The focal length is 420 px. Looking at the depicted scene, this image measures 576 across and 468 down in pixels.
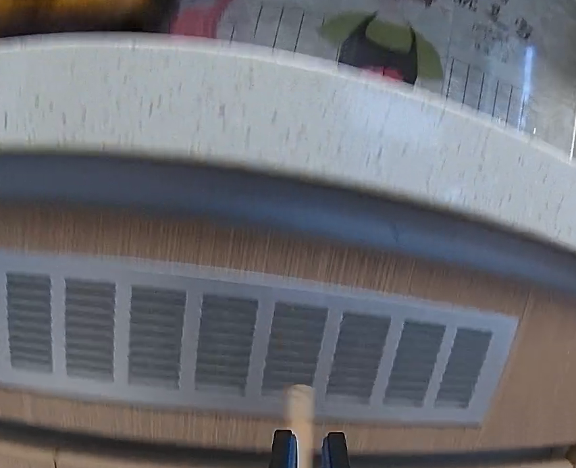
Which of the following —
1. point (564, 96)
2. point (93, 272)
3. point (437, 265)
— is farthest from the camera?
point (564, 96)

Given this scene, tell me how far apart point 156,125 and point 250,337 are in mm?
116

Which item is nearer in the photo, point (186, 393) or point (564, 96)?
point (186, 393)

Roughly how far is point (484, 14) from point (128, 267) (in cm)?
93.7

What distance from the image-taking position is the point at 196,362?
209mm

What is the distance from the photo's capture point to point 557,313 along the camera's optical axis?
0.24m

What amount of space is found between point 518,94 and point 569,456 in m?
0.79

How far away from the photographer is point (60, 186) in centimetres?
18.8

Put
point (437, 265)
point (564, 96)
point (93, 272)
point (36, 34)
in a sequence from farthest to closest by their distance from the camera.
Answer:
point (564, 96)
point (36, 34)
point (437, 265)
point (93, 272)

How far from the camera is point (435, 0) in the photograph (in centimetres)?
75.9

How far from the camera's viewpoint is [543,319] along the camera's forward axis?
242 mm

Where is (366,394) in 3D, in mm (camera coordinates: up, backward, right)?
(-92, -227, 46)

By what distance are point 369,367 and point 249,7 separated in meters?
0.72

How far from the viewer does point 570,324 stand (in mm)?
247

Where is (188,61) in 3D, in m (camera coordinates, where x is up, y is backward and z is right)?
(0.077, -0.168, -0.043)

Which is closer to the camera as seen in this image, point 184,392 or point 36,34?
point 184,392

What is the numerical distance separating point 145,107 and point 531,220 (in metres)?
0.20

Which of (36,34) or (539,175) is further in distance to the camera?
(36,34)

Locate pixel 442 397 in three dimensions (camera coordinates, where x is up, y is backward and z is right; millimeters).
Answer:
(-100, -236, 99)

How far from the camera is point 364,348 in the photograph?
0.22 metres

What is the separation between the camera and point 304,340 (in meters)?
0.22

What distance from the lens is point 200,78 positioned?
0.557ft

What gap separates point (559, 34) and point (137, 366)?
1.14 meters
